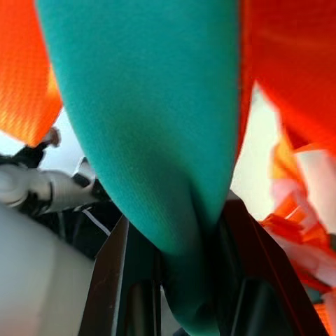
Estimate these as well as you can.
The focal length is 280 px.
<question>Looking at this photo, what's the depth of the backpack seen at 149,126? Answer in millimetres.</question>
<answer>56</answer>
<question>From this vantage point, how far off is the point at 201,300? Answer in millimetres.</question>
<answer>73</answer>
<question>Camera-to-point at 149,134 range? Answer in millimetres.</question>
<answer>56</answer>
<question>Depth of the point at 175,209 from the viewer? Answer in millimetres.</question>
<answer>60</answer>
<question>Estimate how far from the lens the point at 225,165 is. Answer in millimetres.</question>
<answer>61</answer>
